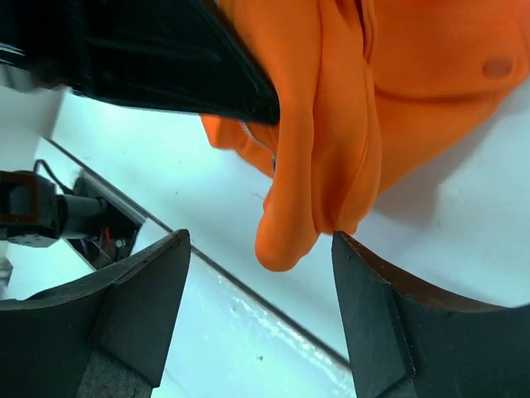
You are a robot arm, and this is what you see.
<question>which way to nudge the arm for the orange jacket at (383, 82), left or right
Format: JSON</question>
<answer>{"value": "right"}</answer>
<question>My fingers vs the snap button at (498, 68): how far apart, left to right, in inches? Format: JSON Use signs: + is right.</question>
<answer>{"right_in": 6.0}</answer>
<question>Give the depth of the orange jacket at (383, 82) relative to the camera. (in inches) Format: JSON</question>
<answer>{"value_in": 9.1}</answer>
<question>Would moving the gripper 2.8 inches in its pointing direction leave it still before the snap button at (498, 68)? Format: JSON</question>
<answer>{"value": true}</answer>
